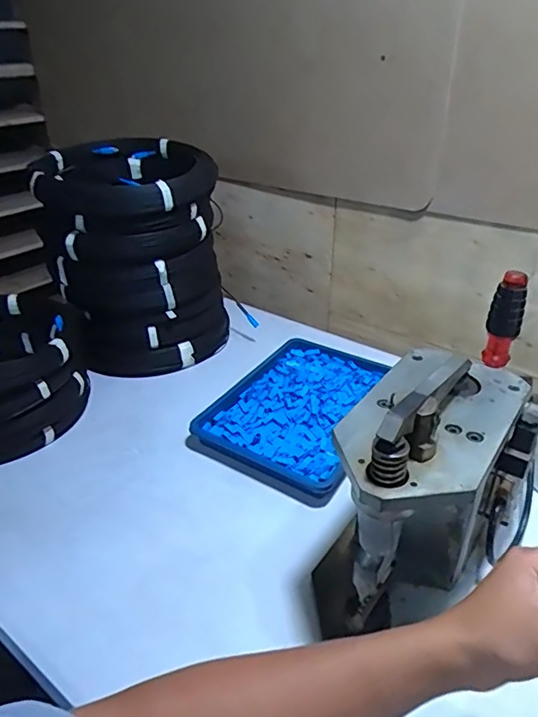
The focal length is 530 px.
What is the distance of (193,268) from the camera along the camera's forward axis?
0.90 m

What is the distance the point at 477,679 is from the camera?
14.13 inches

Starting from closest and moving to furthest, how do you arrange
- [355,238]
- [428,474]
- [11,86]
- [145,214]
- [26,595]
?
[428,474]
[26,595]
[145,214]
[355,238]
[11,86]

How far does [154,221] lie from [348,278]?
0.47 metres

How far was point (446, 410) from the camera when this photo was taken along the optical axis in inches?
20.39

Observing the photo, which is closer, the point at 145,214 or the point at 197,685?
the point at 197,685

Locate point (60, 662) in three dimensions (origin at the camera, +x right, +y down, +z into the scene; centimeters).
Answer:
(-20.5, 29.9, 52.0)

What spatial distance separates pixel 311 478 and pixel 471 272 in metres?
0.51

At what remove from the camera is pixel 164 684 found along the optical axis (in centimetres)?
37.3

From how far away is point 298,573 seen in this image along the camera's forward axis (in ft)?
1.99

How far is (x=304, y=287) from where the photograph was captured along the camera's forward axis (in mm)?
1237

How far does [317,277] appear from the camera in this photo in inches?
47.34

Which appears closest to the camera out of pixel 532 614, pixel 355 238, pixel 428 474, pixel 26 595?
pixel 532 614

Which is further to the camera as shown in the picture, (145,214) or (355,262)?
(355,262)

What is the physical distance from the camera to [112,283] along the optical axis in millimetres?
863

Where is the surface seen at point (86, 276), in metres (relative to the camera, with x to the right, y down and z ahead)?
(-0.295, -0.133, 0.851)

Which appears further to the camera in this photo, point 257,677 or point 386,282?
point 386,282

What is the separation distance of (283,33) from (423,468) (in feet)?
2.80

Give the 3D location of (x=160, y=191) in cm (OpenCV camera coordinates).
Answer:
(-16.0, -24.6, 77.5)

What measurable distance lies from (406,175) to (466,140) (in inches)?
4.83

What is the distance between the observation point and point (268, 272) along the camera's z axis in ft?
4.12

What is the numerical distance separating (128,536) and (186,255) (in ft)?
1.51

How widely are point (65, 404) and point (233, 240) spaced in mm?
650
